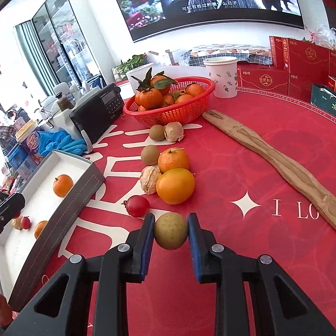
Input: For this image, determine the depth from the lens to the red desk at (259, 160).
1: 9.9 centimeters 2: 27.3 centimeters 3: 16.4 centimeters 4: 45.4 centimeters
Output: 3
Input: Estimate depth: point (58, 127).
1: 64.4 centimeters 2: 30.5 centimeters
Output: 2
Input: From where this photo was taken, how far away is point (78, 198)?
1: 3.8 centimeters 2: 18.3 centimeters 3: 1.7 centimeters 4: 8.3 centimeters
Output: 2
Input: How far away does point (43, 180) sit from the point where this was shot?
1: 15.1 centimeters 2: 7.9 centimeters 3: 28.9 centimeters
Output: 3
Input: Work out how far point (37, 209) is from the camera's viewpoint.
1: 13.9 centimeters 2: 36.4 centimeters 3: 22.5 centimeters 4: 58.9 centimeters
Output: 3
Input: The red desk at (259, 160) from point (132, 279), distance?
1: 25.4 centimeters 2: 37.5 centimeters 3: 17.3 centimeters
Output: 3
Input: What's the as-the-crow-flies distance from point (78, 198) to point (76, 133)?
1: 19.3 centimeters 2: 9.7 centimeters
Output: 1
